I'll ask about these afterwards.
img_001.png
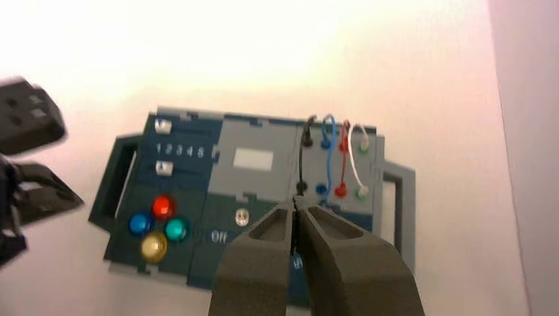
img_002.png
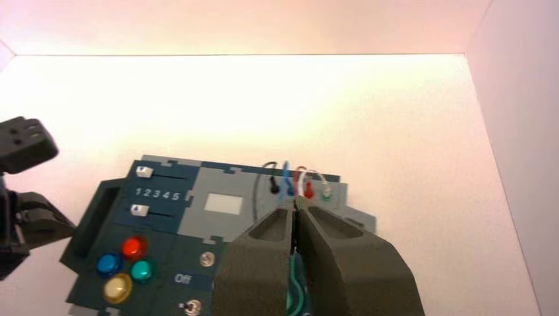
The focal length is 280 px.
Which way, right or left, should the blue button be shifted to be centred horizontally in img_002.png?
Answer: right
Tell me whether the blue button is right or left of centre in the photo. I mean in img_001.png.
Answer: left
